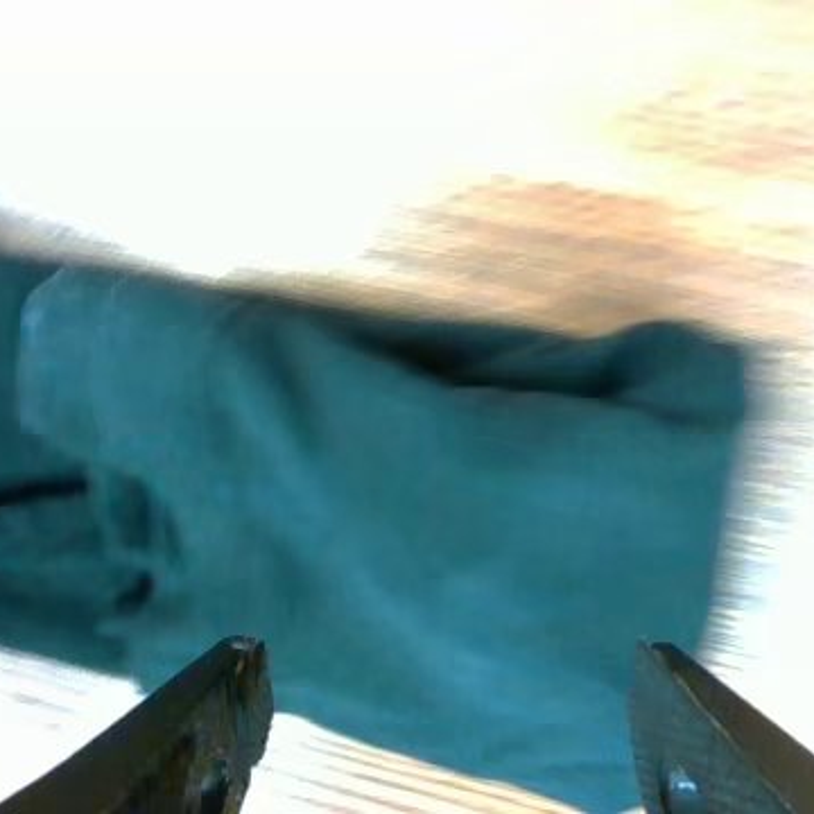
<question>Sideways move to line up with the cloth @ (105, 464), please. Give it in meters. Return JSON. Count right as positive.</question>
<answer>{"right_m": -0.088}</answer>
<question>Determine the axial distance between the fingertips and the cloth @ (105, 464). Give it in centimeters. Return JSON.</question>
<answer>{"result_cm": 9.2}</answer>
